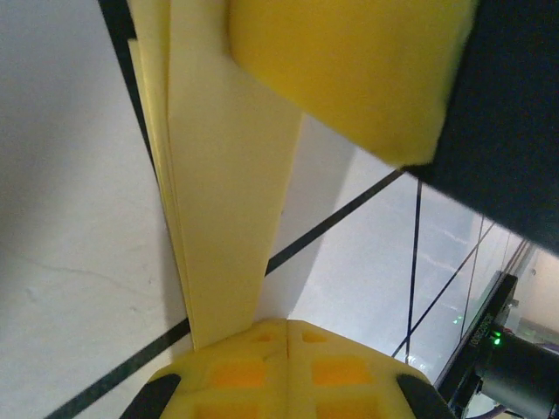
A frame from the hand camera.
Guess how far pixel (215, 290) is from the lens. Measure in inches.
Roughly 2.9 in

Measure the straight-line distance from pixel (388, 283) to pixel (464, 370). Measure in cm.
Roughly 21.1 cm

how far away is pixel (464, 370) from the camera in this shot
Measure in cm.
Roughly 28.8 cm

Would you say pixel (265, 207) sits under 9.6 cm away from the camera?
Yes

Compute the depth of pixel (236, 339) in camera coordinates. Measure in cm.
Roughly 7.9 cm

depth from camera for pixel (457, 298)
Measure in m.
Roughly 0.238 m

